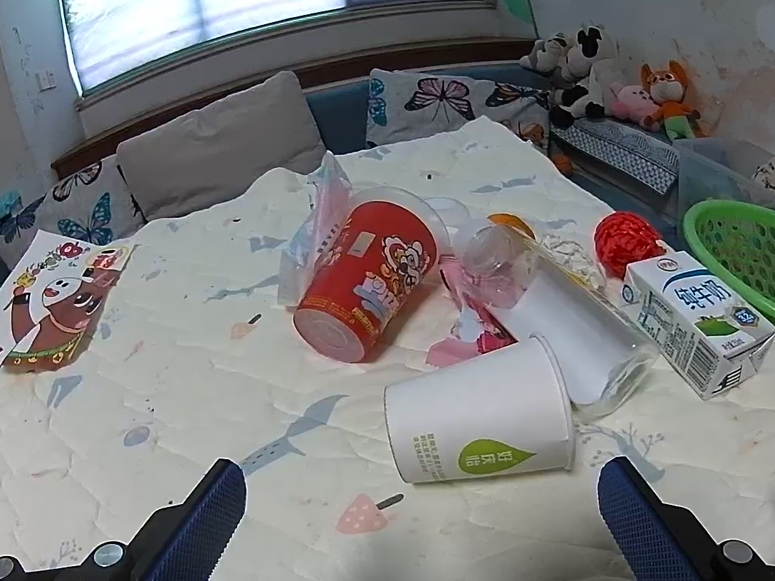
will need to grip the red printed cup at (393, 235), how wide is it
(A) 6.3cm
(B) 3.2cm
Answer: A
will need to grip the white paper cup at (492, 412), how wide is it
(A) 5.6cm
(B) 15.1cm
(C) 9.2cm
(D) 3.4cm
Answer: A
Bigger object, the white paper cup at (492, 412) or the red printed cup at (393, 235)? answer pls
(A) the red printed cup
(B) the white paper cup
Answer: A
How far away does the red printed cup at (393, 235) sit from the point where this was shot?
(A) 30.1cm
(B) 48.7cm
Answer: A
